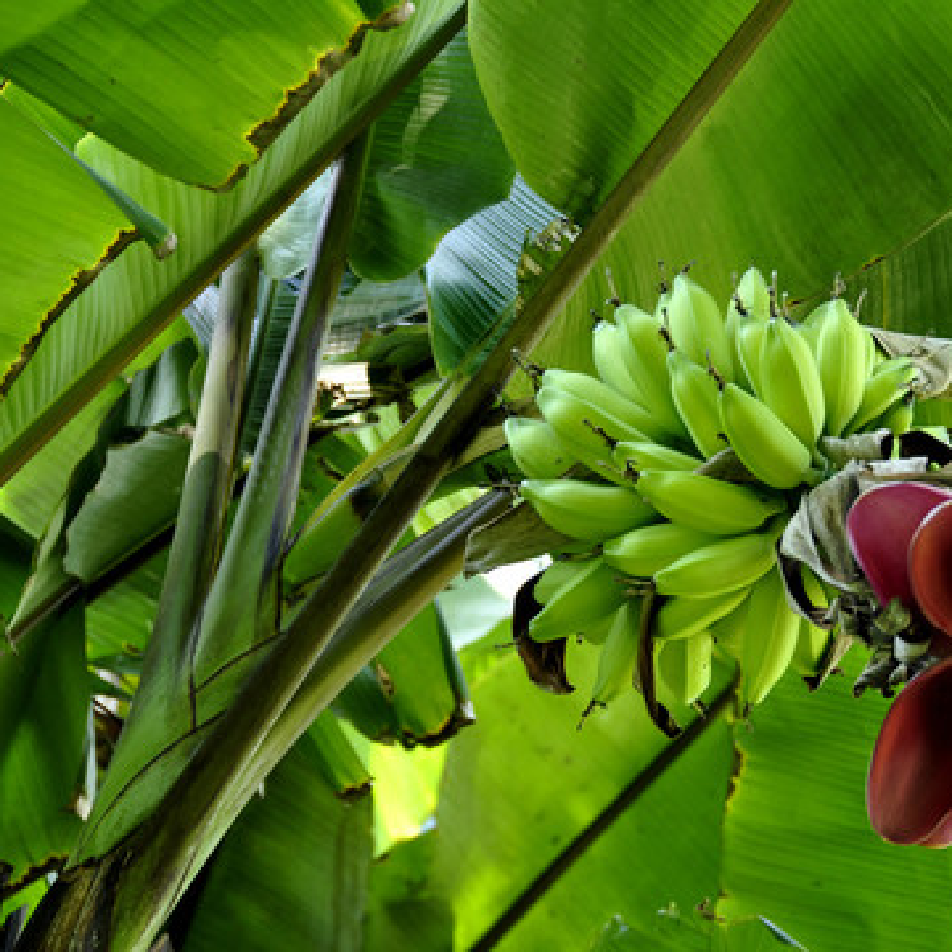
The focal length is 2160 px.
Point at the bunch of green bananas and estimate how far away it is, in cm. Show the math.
Location: (696, 477)
Opposite edges: (596, 699), (770, 286)
Apparent size = √((770 − 596)² + (699 − 286)²) = 448 px
Real size ≈ 33.1 cm
Depth = focal length × real size / apparent size = 2160 × 33.1 / 448 = 159.6 cm
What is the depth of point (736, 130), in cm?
194.5
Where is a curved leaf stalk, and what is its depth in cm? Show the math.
Location: (281, 440)
Opposite edges: (223, 662), (360, 138)
Apparent size = √((360 − 223)² + (662 − 138)²) = 542 px
Real size ≈ 48.7 cm
Depth = focal length × real size / apparent size = 2160 × 48.7 / 542 = 194.1 cm
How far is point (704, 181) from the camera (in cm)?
196.3
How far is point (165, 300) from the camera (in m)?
1.97
